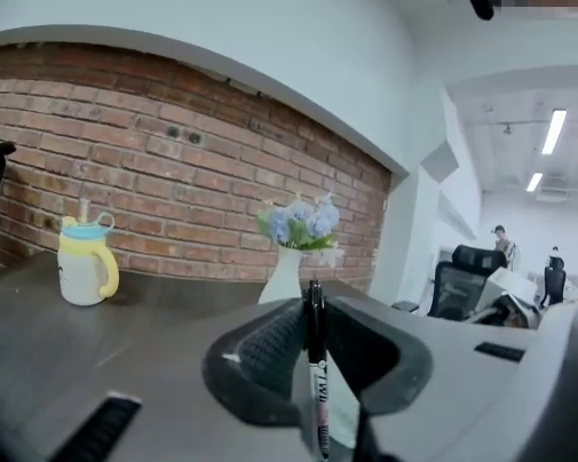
Of the spot at (426, 124) and the spot at (253, 129), the shallower in depth is the spot at (253, 129).
The spot at (388, 224) lies at roughly 0.97 metres from the camera.
The spot at (419, 182) and the spot at (204, 240) sit about 1.12 metres from each other.
The camera sees the spot at (377, 263) at a depth of 1.01 metres.
